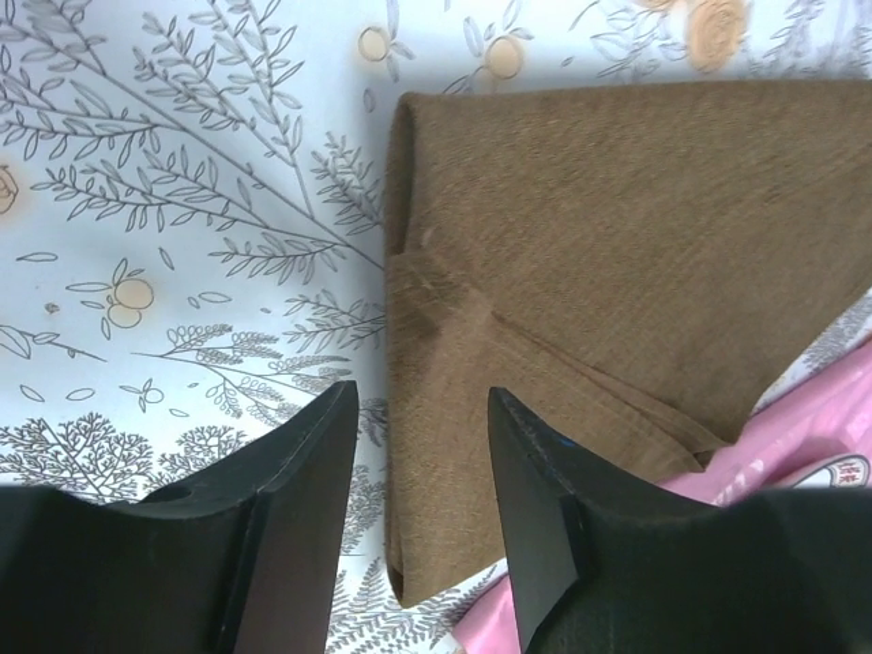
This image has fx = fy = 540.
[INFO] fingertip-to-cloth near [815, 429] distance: 402 millimetres
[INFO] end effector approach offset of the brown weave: 84 millimetres
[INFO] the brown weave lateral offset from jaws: Right 83 millimetres
